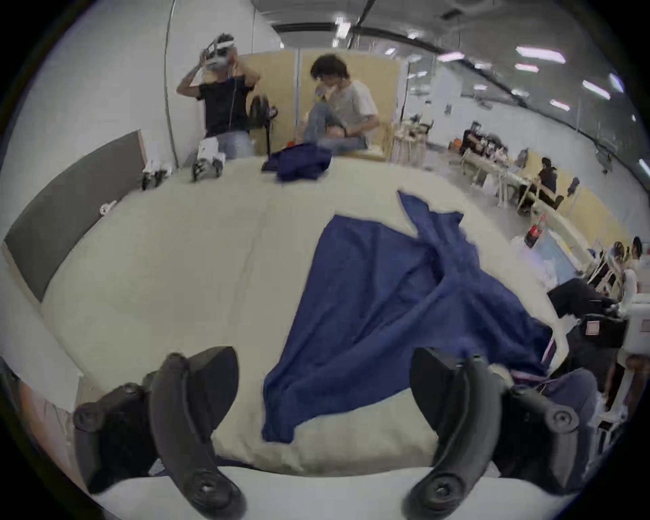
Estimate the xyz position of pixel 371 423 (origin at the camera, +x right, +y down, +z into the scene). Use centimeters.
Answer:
(6.2, 21.5, 19.1)

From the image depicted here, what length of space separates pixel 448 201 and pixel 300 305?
846 mm

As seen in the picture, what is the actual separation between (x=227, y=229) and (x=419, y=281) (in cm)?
49.0

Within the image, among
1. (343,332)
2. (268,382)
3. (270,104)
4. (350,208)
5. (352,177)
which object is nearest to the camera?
(268,382)

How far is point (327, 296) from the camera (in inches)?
13.10

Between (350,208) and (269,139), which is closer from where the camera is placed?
(350,208)

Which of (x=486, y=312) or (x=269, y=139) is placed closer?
(x=486, y=312)

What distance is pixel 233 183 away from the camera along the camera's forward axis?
73.9 cm

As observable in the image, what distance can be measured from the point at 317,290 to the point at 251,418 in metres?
0.236

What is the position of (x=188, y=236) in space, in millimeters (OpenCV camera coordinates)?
(-384, -69, 450)

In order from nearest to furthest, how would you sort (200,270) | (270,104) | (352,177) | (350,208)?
1. (200,270)
2. (350,208)
3. (352,177)
4. (270,104)

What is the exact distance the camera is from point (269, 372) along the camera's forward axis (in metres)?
0.235

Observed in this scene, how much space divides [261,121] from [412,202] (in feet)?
5.222

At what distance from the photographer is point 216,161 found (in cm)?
75.9

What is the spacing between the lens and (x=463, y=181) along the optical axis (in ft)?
10.449

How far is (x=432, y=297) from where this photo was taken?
0.320 meters

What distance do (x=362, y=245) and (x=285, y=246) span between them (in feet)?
0.575

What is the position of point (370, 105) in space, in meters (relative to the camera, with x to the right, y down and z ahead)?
(0.327, -1.122, 1.071)

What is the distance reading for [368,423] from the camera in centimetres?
19.1

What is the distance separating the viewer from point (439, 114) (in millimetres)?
4890

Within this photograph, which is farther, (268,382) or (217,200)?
(217,200)

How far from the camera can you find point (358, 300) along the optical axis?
12.99 inches

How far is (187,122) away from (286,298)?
2066 millimetres
